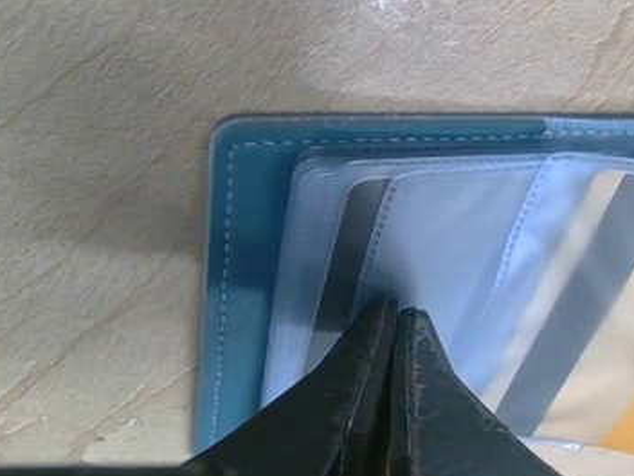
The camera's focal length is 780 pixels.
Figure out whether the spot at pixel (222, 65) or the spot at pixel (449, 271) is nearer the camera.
spot at pixel (222, 65)
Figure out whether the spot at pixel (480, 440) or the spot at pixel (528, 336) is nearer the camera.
spot at pixel (480, 440)
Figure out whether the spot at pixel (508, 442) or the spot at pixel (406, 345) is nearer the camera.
spot at pixel (508, 442)
